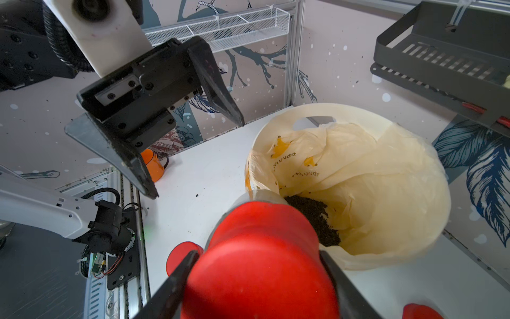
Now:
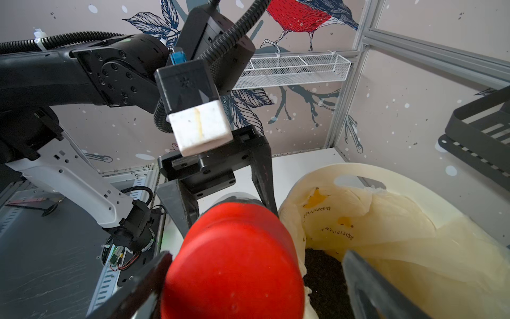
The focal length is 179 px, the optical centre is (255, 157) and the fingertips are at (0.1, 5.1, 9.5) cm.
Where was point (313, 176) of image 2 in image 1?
[273, 125]
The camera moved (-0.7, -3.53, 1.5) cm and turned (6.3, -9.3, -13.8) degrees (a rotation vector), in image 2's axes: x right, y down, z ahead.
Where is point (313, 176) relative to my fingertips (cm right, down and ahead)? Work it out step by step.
Match in image 1: (273, 125)
Lens distortion: small, but non-square pixels can throw off triangulation
Estimated depth ≈ 31.3 cm
Right of the camera ≈ 10.1 cm
Down from the camera ≈ 3.1 cm
Offset = (right, down, depth) − fingertips = (10.1, 3.1, 31.3) − (0.1, 5.1, 9.5) = (10.0, -2.0, 21.8) cm
Between the fingers? no
